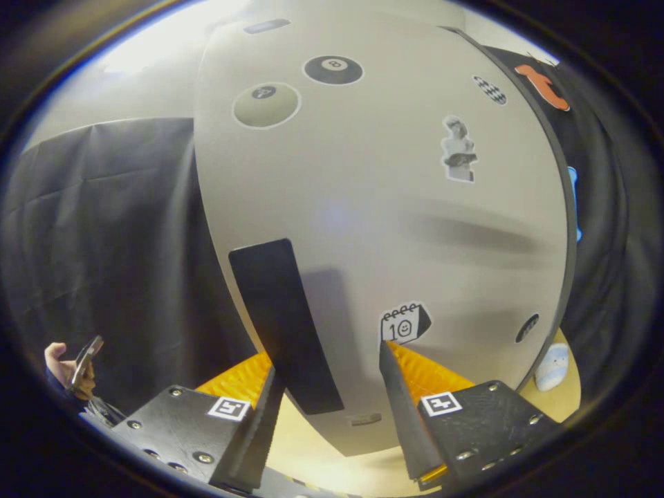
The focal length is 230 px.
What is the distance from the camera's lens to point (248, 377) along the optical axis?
0.09m

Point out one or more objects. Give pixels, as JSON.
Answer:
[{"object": "black cloth wall", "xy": [103, 241]}, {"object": "calendar sticker", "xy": [404, 323]}, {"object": "cabinet door", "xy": [373, 207]}, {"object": "small statue", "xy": [458, 149]}, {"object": "pale worktop", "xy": [317, 456]}]

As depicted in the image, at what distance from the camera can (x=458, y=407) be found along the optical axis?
0.05m

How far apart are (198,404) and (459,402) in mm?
101

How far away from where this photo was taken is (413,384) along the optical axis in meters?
0.08

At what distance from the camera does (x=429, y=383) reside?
8.2 cm

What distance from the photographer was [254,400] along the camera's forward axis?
7.2 centimetres

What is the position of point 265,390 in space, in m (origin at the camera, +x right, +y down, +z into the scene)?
(-0.031, 0.075, 0.083)

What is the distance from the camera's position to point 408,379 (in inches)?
3.50

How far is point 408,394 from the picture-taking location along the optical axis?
7.5 centimetres

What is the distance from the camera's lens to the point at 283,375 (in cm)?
11.1

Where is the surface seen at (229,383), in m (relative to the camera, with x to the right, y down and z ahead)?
(-0.051, 0.075, 0.084)
